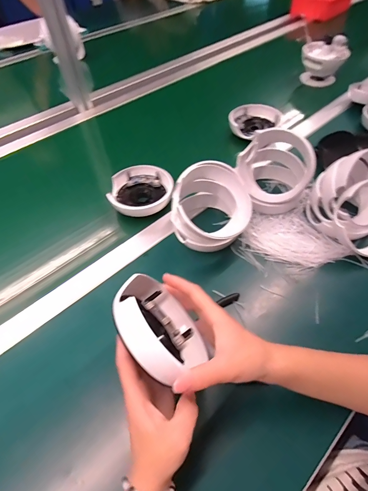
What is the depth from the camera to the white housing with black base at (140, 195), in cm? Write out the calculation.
Edges: (106, 194), (171, 194)
Real span across the line of sight ≈ 12.3 cm
Span in the image = 171 − 106 = 65 px
Focal length ≈ 280 px
Depth = focal length × real span / span in the image = 280 × 12.3 / 65 = 53.0 cm
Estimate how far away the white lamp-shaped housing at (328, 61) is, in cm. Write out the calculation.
Edges: (324, 40), (324, 87)
Real span across the line of sight ≈ 13.3 cm
Span in the image = 87 − 40 = 47 px
Depth = focal length × real span / span in the image = 280 × 13.3 / 47 = 79.2 cm
